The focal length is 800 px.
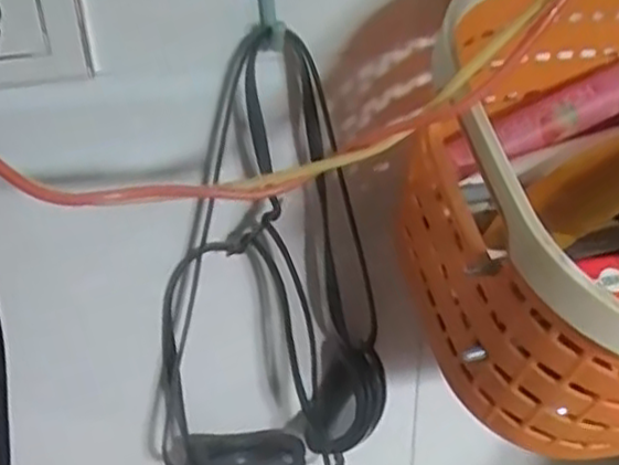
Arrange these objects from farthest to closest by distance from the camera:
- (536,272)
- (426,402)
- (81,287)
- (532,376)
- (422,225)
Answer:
(426,402) > (81,287) > (422,225) > (532,376) > (536,272)

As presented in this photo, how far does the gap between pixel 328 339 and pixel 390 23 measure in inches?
5.95

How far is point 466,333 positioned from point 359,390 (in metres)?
0.110

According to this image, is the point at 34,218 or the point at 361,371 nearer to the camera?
the point at 34,218

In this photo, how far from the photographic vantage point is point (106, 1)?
34.5 centimetres

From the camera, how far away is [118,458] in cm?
38.8

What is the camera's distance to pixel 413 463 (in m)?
0.446

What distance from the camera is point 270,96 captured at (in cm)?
31.7

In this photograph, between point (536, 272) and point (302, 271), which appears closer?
point (536, 272)

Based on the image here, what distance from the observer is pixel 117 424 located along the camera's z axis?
14.90 inches

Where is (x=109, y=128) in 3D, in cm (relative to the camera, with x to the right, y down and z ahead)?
(-7.5, -3.9, 30.6)

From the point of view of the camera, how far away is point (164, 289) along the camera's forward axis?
1.132ft

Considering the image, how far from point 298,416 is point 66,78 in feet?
0.665

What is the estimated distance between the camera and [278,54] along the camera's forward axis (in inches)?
12.06

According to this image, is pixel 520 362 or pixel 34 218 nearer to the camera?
pixel 520 362

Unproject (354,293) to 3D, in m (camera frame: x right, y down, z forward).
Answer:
(0.020, 0.027, 0.354)

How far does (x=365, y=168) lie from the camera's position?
0.344 metres

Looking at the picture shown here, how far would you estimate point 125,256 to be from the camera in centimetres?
33.0

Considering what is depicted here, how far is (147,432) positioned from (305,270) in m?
0.110

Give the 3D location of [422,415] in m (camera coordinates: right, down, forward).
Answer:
(0.061, 0.099, 0.429)

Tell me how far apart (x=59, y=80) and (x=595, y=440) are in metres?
0.223

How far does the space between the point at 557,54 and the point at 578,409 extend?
16.8 cm

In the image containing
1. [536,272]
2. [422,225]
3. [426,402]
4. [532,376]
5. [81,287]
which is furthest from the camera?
[426,402]
